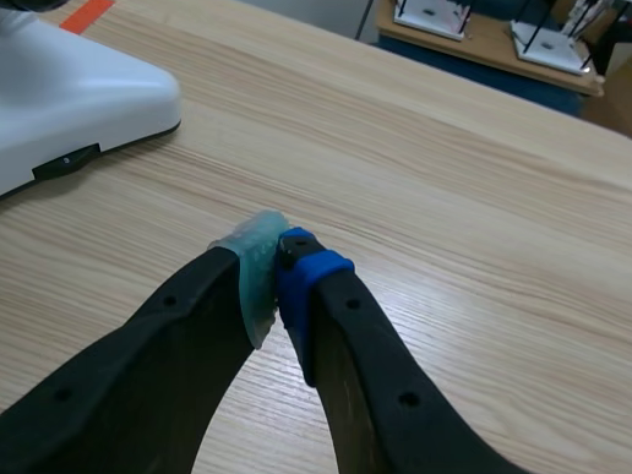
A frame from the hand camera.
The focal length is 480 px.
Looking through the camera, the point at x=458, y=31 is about 103.7 cm away.
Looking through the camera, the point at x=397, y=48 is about 101.1 cm away.
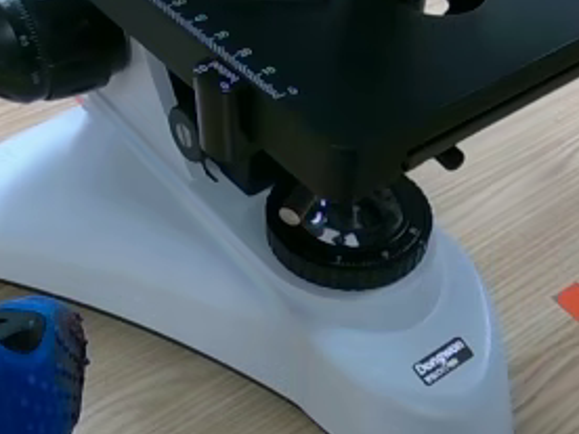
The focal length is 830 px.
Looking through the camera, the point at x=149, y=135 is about 35.5 cm away.
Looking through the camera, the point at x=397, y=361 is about 29.8 cm away.
